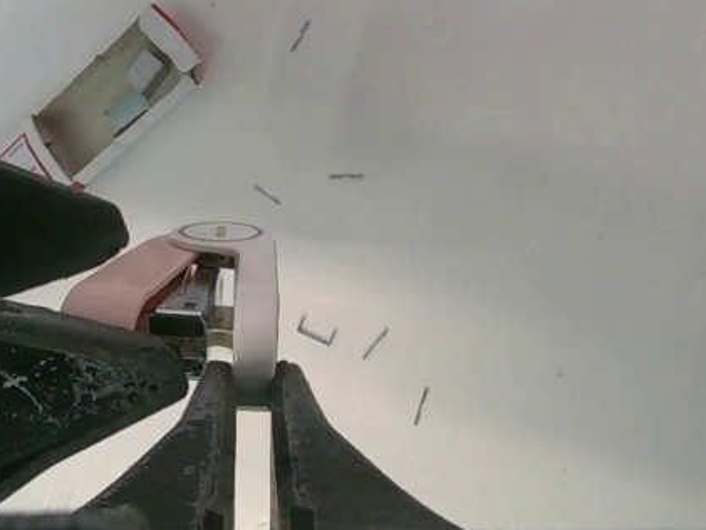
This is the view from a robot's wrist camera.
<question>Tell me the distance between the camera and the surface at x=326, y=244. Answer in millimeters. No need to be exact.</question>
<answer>250 millimeters</answer>
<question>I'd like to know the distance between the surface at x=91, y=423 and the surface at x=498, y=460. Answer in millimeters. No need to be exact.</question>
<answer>138 millimeters</answer>
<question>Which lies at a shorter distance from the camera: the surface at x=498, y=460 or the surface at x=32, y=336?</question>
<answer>the surface at x=32, y=336</answer>
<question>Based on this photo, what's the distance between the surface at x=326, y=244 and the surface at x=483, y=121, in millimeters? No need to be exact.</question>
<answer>65 millimeters</answer>
